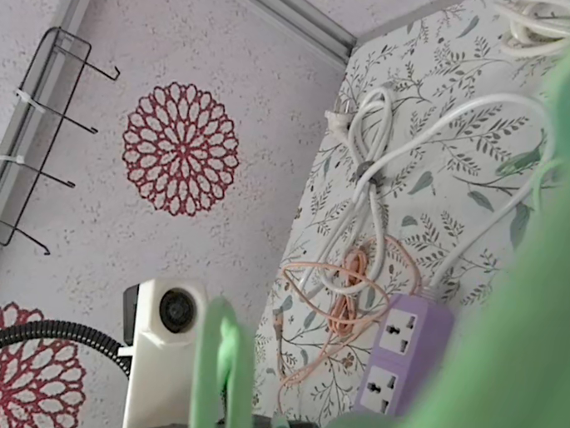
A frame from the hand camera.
Question: Camera distance of pixel (91, 134)?
[1] 55.4 in
[2] 6.8 in
[3] 13.6 in
[4] 27.5 in
Answer: [4]

Question: What is the distance between the camera and pixel (493, 130)?
[1] 21.3 in
[2] 43.4 in
[3] 180.7 in
[4] 88.6 in
Answer: [1]

Question: Going by depth from the camera, is pixel (103, 266) the nearer one relative to pixel (257, 18)?
[1] No
[2] Yes
Answer: [2]

Question: What's the distance to pixel (294, 263) from the camera position?
[1] 28.6 in
[2] 16.4 in
Answer: [1]

Question: How far apart are pixel (103, 266) and pixel (493, 130) in real space, point to point?
[1] 9.8 in
[2] 68.7 in
[3] 35.9 in
[4] 18.8 in
Answer: [4]

Question: Is pixel (47, 189) in excess of 10 in from the lens?
[1] No
[2] Yes
Answer: [2]

Question: Estimate the camera's range to pixel (316, 335).
[1] 47.1 in
[2] 13.2 in
[3] 7.0 in
[4] 24.9 in
Answer: [4]

